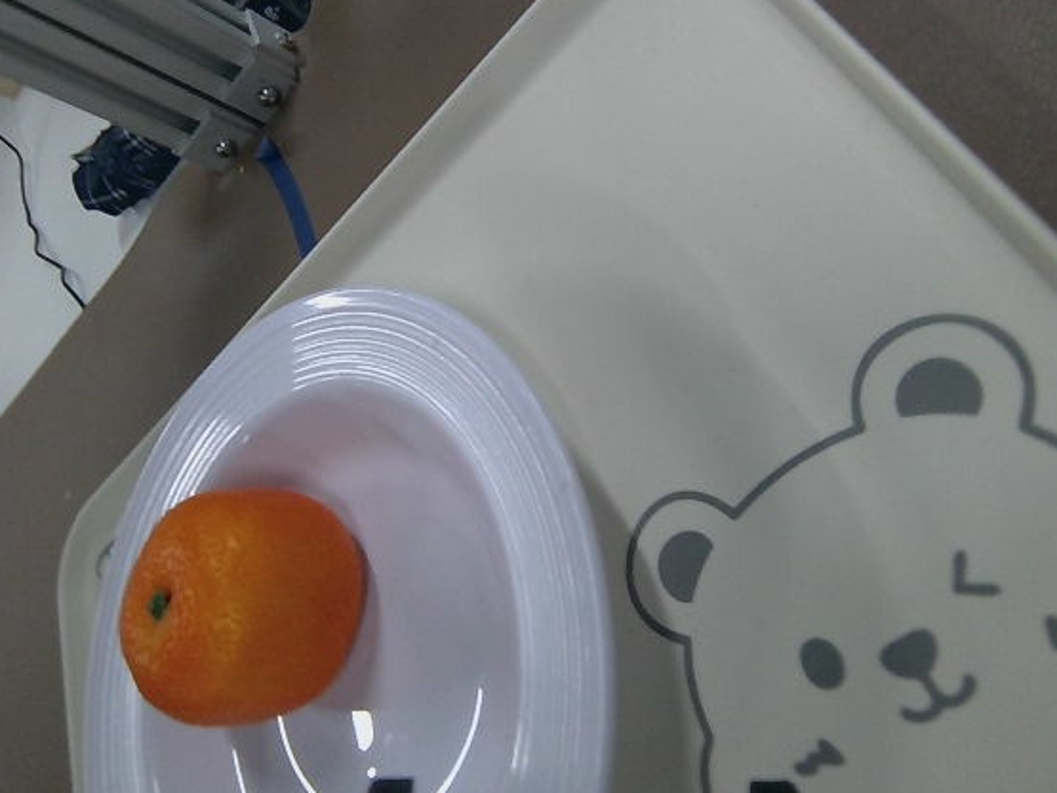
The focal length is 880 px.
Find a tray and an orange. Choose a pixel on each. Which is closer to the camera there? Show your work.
Tray: pixel (760, 288), depth ≈ 21.9 cm
Orange: pixel (244, 597), depth ≈ 24.2 cm
Depths: 21.9 < 24.2
Closer: tray
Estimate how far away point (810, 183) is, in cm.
21.7
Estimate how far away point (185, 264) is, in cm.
41.1
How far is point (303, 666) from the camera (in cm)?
25.3
